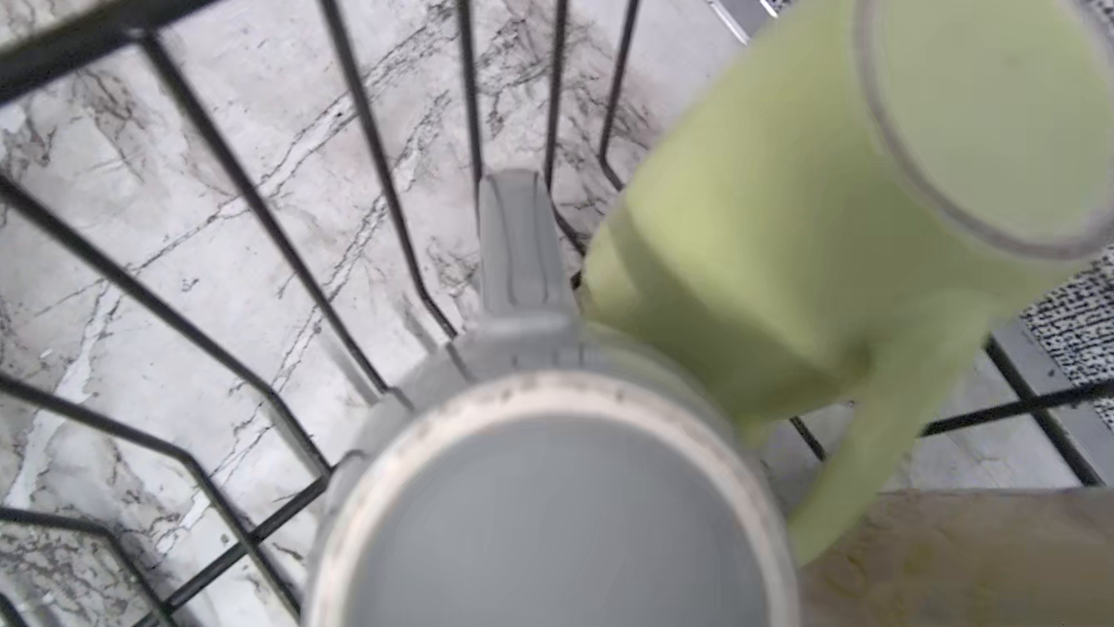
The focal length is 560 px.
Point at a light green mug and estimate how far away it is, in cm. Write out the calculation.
Location: (812, 233)
Edges: (720, 76), (993, 328)
Size in the image = sqrt((993 - 720)^2 + (328 - 76)^2) = 372 px
Actual size: about 6.0 cm
Depth = focal length * actual size / size in the image = 560 * 6.0 / 372 = 9.0 cm
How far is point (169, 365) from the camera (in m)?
0.177
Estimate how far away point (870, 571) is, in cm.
14.2
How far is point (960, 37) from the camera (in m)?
0.084
